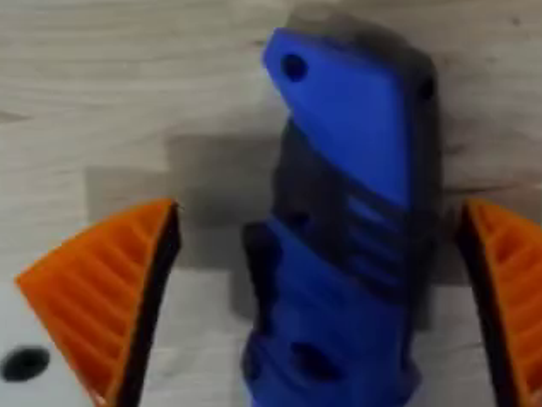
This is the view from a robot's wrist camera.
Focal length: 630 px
the depth at the screwdriver at pixel (x=344, y=230), in millimetres? Just the number.
=> 166
Which of these is closer to the viewer: pixel (x=286, y=35) or pixel (x=452, y=216)?
=> pixel (x=286, y=35)
depth check: pixel (x=419, y=361) vs pixel (x=144, y=106), which is farther
=> pixel (x=419, y=361)
Looking at this photo, what's the depth of pixel (x=260, y=327), in millimetres? Just the number.
=> 192
For the log: distance between pixel (x=238, y=387) and the screwdriver at pixel (x=344, y=230), in millimetres? Just the number.
=> 105
What depth does the camera see pixel (x=238, y=387) at, in millimetres? Just the number.
=> 242
